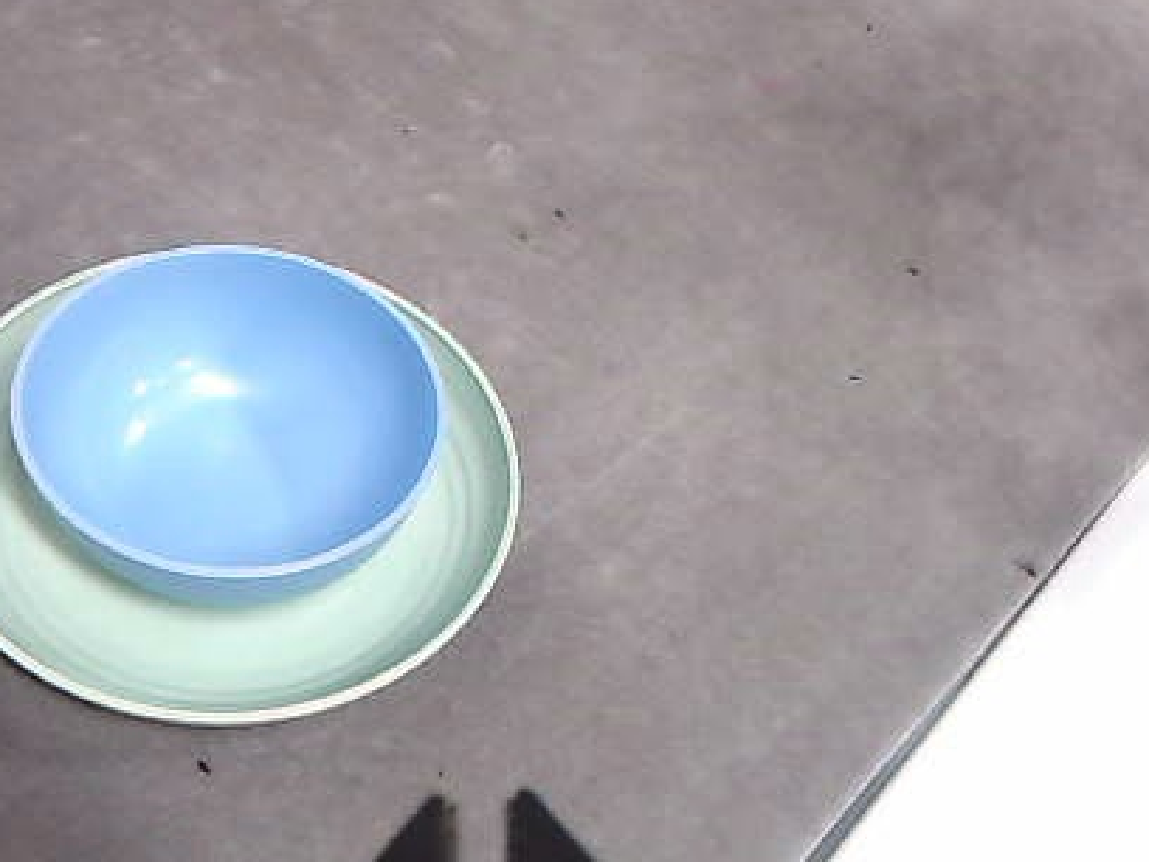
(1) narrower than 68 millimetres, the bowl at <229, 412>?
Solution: Nope.
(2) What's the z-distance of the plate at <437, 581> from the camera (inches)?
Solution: Around 17.1 inches.
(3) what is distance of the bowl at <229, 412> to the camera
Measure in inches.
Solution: Around 18.4 inches.
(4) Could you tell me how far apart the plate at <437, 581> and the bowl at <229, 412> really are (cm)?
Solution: Around 10.3 centimetres.
